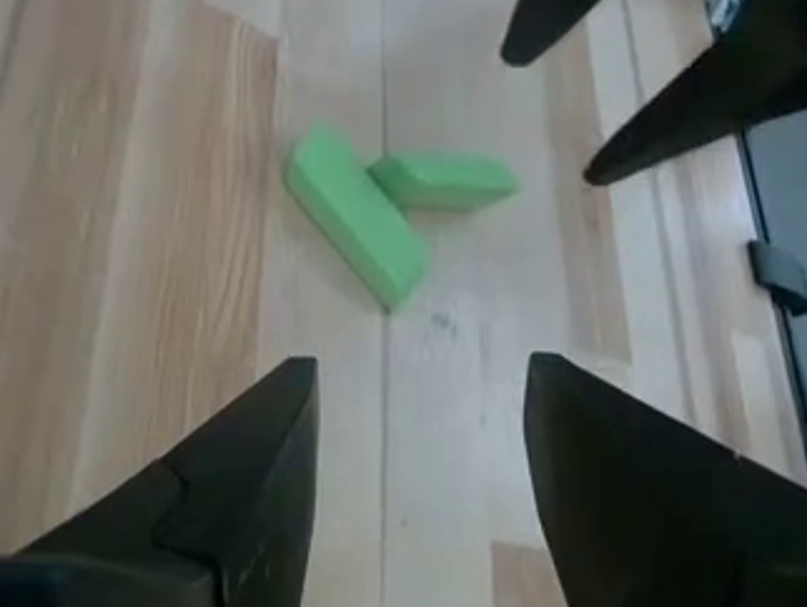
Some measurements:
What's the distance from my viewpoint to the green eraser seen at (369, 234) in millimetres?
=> Approx. 247 millimetres
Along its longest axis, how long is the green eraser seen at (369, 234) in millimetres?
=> Approx. 56 millimetres
